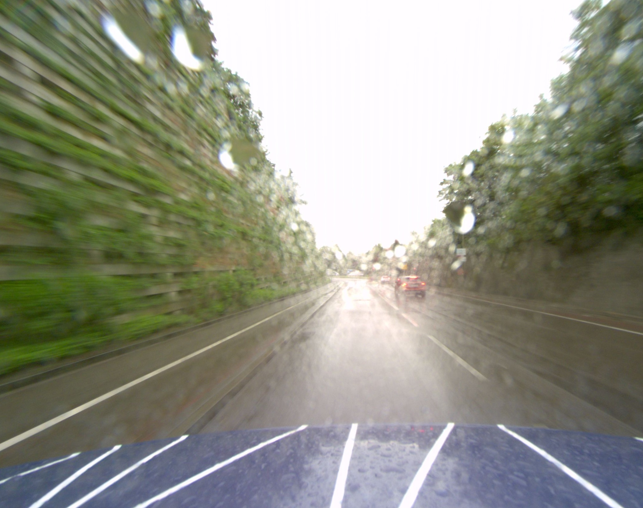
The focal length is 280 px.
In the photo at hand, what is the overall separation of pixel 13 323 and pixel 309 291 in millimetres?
24138

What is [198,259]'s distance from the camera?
11.7m

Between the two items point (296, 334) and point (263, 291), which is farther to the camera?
point (263, 291)

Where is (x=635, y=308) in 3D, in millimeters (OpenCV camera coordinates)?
(9305, 1589, 7196)

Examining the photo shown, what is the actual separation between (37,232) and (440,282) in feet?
112

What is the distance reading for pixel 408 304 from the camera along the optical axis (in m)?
15.7

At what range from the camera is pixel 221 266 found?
13225mm

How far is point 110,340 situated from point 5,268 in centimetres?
193

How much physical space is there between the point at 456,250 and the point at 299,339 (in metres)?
26.2

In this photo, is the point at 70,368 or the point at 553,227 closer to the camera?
the point at 70,368

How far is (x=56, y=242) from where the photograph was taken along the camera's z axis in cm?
634

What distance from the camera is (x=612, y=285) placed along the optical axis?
8227mm

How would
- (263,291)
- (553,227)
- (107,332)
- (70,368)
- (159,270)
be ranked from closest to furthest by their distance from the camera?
1. (70,368)
2. (107,332)
3. (159,270)
4. (553,227)
5. (263,291)

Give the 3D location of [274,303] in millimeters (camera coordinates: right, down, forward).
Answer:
(-2483, 2759, 15844)

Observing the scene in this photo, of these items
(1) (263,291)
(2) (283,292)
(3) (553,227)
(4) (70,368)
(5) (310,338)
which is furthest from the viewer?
(2) (283,292)

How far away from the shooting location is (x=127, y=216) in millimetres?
8323

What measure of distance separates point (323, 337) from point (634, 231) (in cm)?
1019

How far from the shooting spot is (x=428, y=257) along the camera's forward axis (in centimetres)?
4680

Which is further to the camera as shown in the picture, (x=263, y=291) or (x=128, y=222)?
(x=263, y=291)

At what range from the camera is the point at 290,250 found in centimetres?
2867

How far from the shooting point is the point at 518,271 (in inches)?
577

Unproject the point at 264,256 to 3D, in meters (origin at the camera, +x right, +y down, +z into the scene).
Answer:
(-3.68, 0.23, 19.74)

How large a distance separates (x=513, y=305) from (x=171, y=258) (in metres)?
15.1
